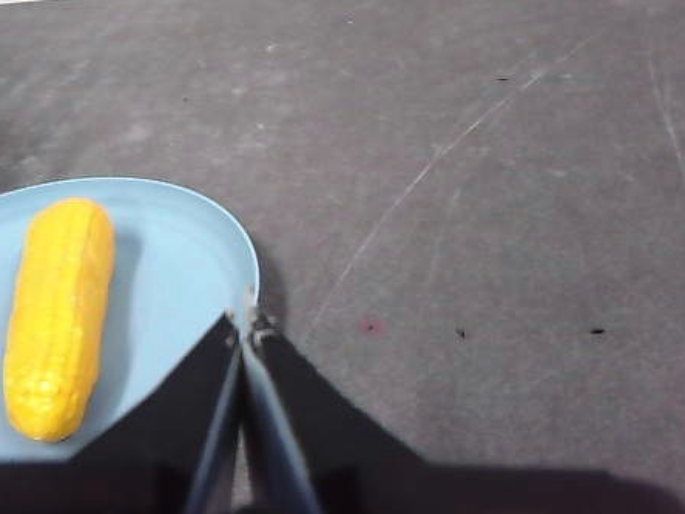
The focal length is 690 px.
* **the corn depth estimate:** 12 inches
